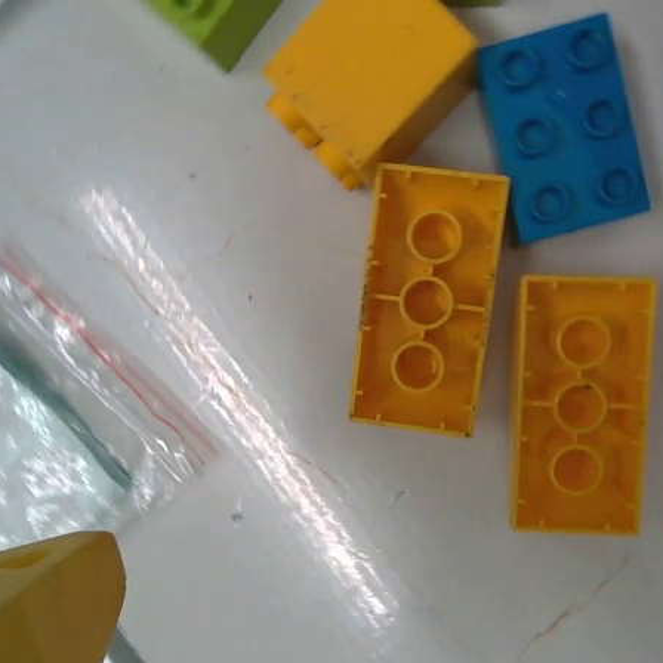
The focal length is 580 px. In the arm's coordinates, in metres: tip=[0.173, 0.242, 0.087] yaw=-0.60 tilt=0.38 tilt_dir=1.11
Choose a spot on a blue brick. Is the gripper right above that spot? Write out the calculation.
Blue brick: at (552, 82)
Spot straight below the gripper: (417, 447)
Offset right in the picture ~ 0.031 m
Offset up in the picture ~ 0.094 m
Picture right, in the arm's axes = (cos(yaw), sin(yaw)) = (cos(-0.60), sin(-0.60)) = (0.825, -0.565)
Picture up, in the arm's axes = (-sin(yaw), cos(yaw)) = (0.565, 0.825)
Move = offset right * picture right + offset up * picture up = 0.031 * (0.825, -0.565) + 0.094 * (0.565, 0.825) = (0.079, 0.060) m
Target = tip + move = (0.173, 0.242) + (0.079, 0.060) = (0.252, 0.302) m
Distance to move = sqrt(0.079**2 + 0.060**2) = 0.099 m
Lined up (within 0.02 m)? 0.099 >= 0.02, so no
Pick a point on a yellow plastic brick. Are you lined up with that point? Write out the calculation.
Yellow plastic brick: at (437, 218)
Spot straight below the gripper: (417, 447)
Offset right in the picture ~ 0.005 m
Offset up in the picture ~ 0.062 m
Picture right, in the arm's axes = (cos(yaw), sin(yaw)) = (cos(-0.60), sin(-0.60)) = (0.825, -0.565)
Picture up, in the arm's axes = (-sin(yaw), cos(yaw)) = (0.565, 0.825)
Move = offset right * picture right + offset up * picture up = 0.005 * (0.825, -0.565) + 0.062 * (0.565, 0.825) = (0.039, 0.048) m
Target = tip + move = (0.173, 0.242) + (0.039, 0.048) = (0.212, 0.290) m
Distance to move = sqrt(0.039**2 + 0.048**2) = 0.062 m
Lined up (within 0.02 m)? 0.062 >= 0.02, so no
